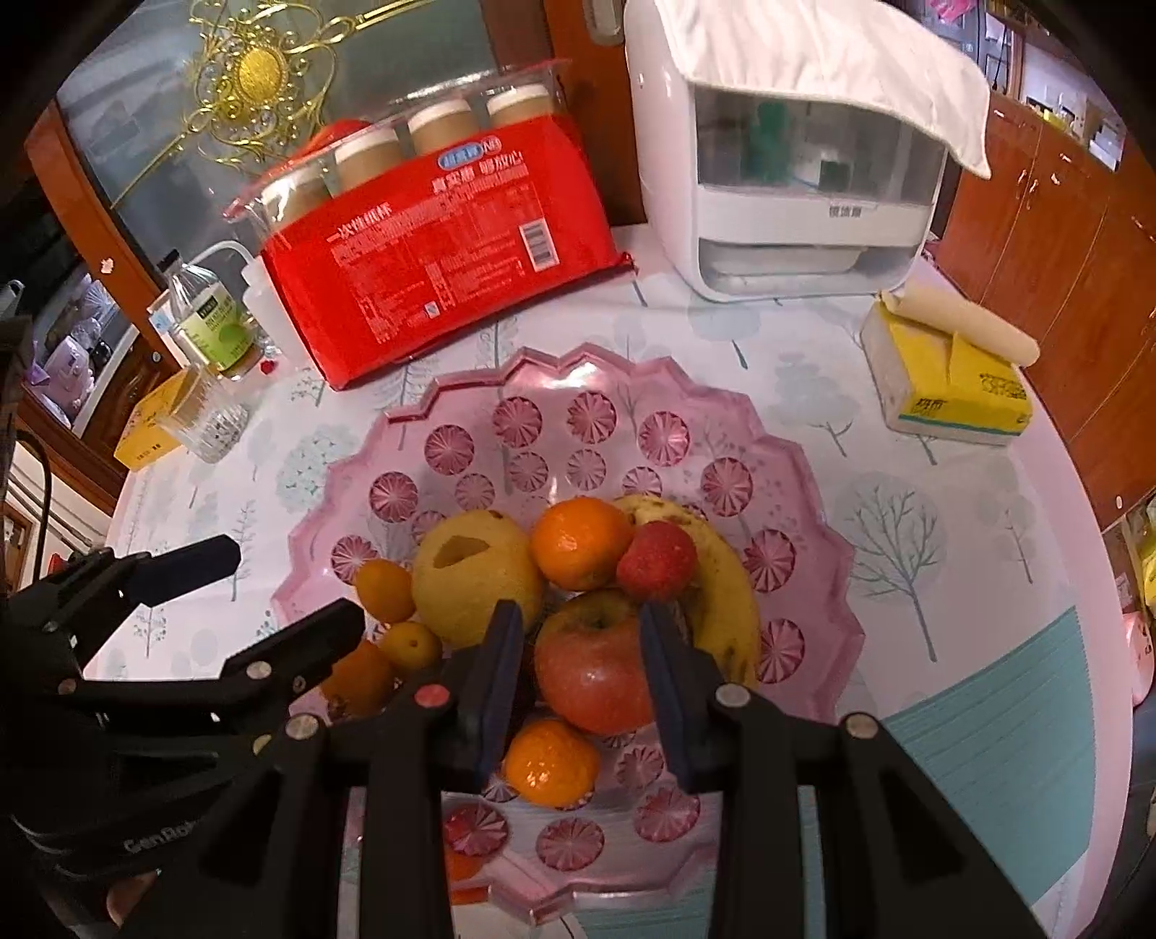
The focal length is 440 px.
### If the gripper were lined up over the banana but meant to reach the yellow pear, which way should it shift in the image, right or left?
Left

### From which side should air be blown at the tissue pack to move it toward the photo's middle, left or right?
Right

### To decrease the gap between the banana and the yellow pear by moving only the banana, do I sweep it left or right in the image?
Left

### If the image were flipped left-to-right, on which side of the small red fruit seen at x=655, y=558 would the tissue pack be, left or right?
Left

